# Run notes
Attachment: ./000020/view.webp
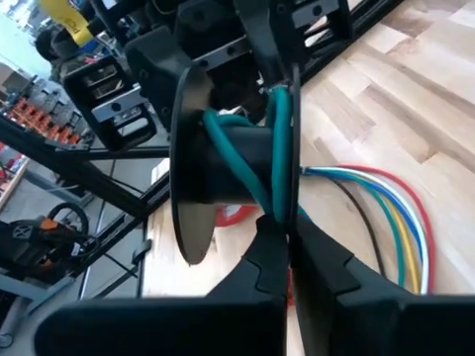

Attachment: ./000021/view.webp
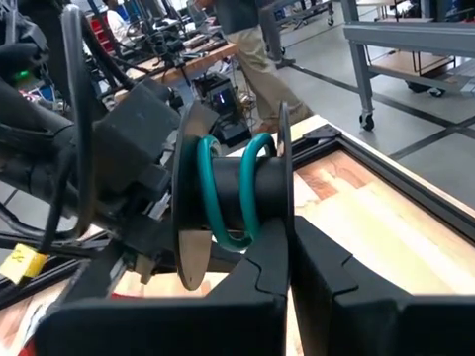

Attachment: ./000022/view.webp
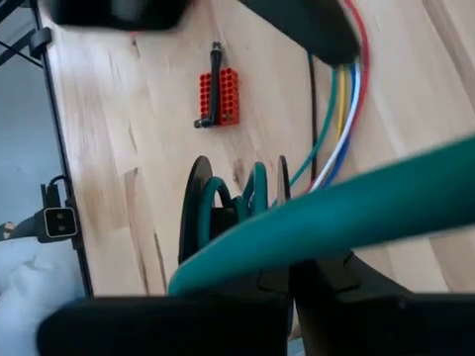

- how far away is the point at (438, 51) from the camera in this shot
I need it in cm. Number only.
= 29.0
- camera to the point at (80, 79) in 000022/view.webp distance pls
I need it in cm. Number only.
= 52.0
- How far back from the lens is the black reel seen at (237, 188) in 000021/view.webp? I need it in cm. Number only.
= 11.3
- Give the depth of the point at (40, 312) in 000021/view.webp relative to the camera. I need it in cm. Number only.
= 55.0
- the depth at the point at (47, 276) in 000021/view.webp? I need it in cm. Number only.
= 59.7
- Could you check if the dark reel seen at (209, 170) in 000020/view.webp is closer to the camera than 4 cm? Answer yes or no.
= No
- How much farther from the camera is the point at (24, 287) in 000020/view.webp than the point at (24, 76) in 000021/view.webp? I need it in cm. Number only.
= 263.1
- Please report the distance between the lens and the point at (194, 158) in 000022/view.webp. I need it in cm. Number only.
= 41.2
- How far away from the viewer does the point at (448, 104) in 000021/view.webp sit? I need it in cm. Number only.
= 202.8
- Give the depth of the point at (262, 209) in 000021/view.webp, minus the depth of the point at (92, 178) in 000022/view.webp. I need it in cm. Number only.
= -38.4
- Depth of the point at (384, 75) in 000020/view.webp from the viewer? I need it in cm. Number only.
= 48.0
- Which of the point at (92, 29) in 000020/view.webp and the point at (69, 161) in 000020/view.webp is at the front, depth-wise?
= point at (92, 29) in 000020/view.webp
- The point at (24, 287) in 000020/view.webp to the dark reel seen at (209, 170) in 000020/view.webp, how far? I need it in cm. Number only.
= 340.9
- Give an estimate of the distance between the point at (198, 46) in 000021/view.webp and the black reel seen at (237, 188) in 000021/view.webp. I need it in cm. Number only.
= 222.9
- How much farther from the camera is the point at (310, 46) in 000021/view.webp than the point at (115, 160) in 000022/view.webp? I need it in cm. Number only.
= 407.9
